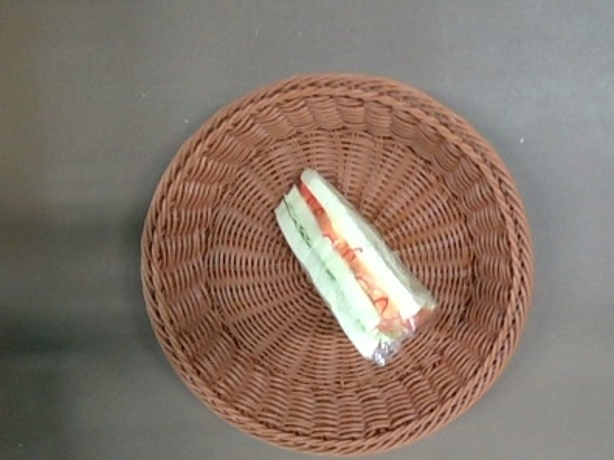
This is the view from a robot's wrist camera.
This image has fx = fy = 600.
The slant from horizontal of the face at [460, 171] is 61 deg.
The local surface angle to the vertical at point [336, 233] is 49 deg.
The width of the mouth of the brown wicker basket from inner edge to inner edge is 27.3 centimeters.
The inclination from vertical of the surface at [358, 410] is 35 deg.
